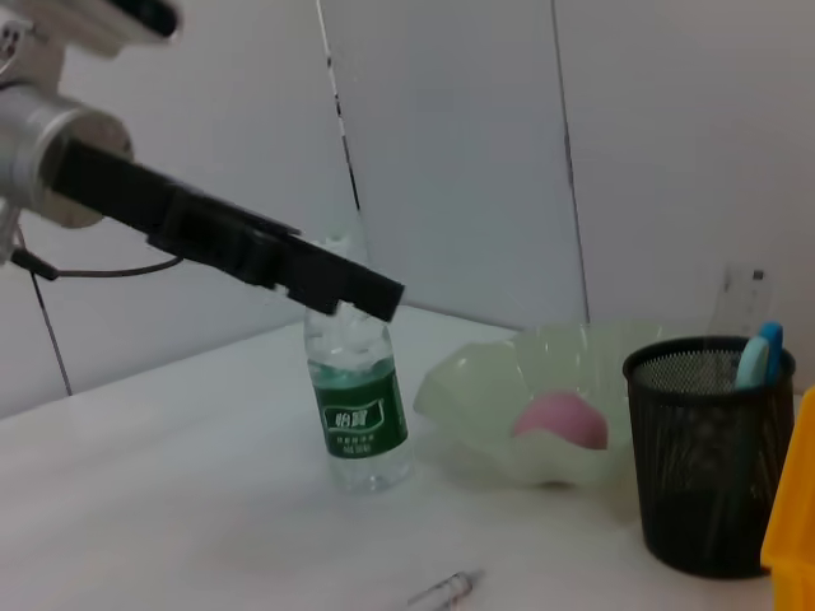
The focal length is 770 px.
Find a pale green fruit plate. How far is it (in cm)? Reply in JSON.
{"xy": [479, 388], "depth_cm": 60.8}
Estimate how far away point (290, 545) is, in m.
0.486
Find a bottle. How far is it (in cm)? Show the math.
Location: (349, 350)
Opposite edges: (318, 405), (399, 389)
Size in pixels = sqrt((399 - 318)**2 + (405 - 389)**2) = 83 px
Real size ~ 5.7 cm
Depth = focal length * real size / size in pixels = 770 * 5.7 / 83 = 52.9 cm
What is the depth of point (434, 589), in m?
0.415
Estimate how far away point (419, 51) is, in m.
0.812
